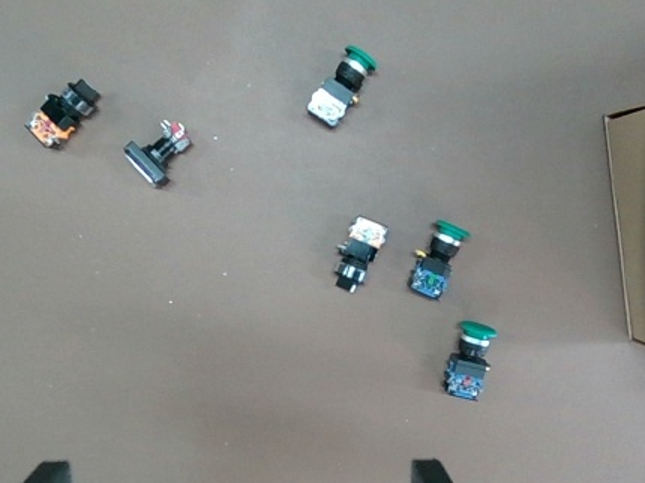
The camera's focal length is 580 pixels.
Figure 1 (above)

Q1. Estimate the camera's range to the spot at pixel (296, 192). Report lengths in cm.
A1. 62.8 cm

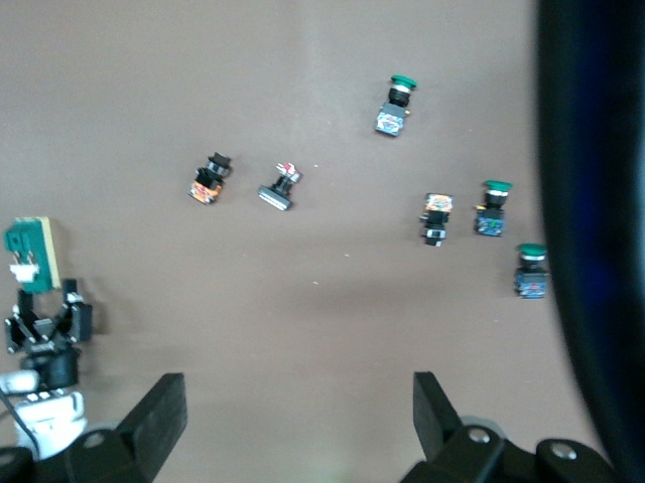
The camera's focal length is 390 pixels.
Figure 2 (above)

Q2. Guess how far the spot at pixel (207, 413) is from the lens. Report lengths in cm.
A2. 68.5 cm

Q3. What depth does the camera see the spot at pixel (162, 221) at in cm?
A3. 62.9 cm

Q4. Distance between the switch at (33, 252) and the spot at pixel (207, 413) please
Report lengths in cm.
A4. 39.1 cm

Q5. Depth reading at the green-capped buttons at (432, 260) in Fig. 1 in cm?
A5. 61.6 cm

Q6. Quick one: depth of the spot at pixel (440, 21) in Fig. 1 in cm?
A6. 63.0 cm

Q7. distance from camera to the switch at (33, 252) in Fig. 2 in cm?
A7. 61.6 cm

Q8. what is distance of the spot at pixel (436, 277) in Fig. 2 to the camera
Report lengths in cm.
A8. 60.9 cm

